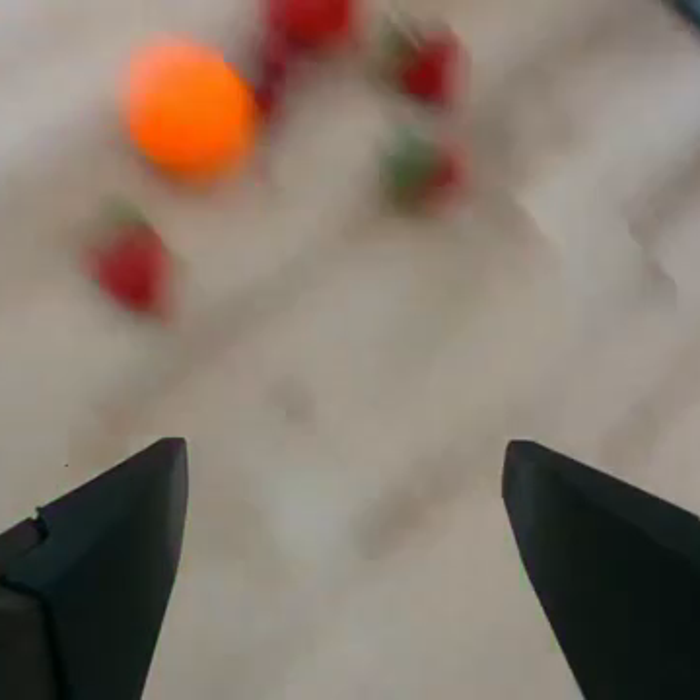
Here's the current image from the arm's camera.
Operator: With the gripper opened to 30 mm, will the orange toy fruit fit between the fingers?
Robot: No
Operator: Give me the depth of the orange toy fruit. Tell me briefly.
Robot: 246 mm or so.
